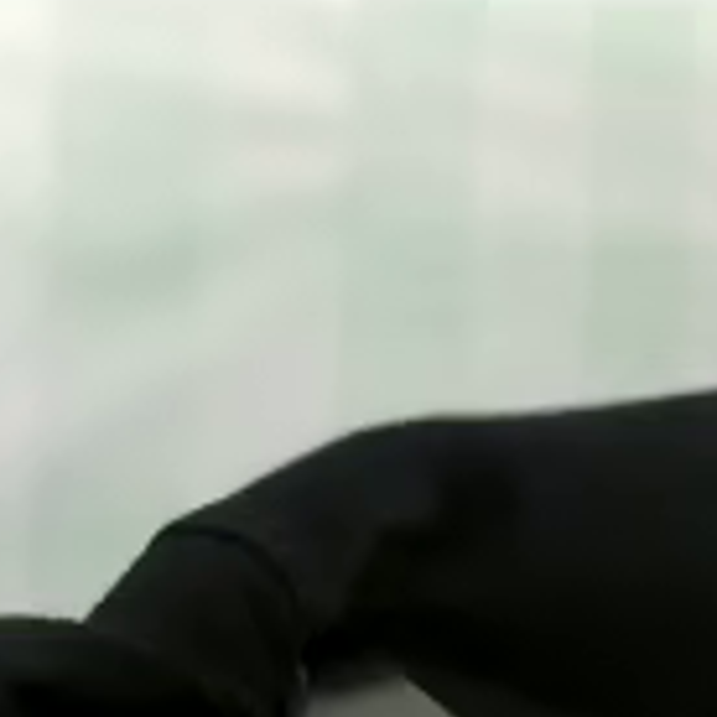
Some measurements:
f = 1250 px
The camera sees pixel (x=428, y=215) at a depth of 13.3 in.
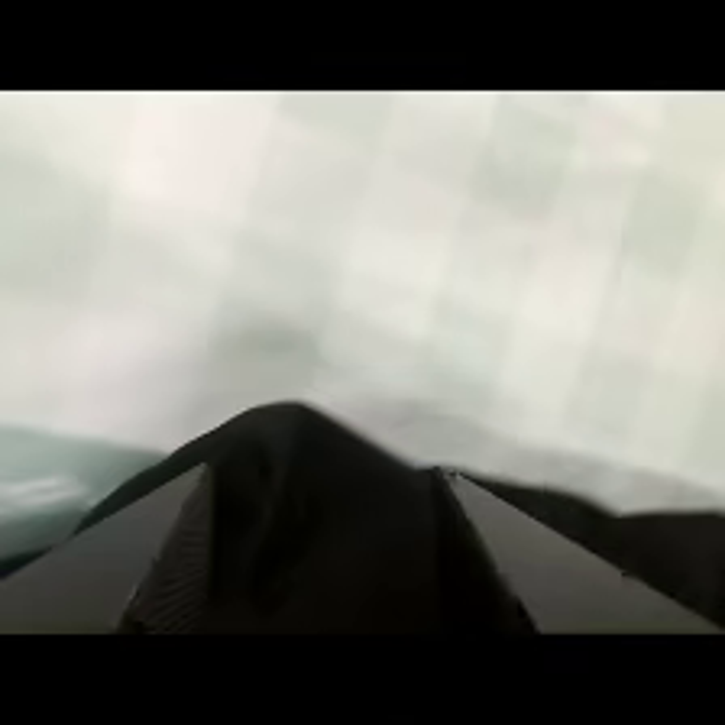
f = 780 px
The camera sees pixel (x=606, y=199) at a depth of 12.2 in.
